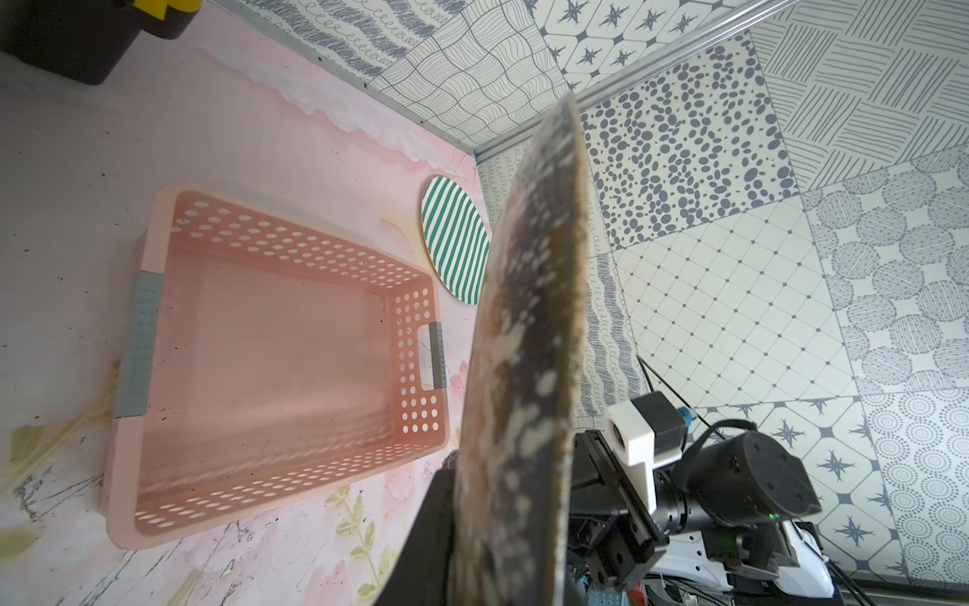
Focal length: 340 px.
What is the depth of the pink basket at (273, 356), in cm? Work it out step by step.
True span ~ 29.6 cm
Edge pixels: (121, 363), (447, 411)
Span in pixels = sqrt((447 - 121)**2 + (411 - 363)**2) = 330 px
Depth = focal length * true span / span in pixels = 340 * 29.6 / 330 = 30.5 cm
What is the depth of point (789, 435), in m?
0.650
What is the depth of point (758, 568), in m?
0.293
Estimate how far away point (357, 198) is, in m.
0.488
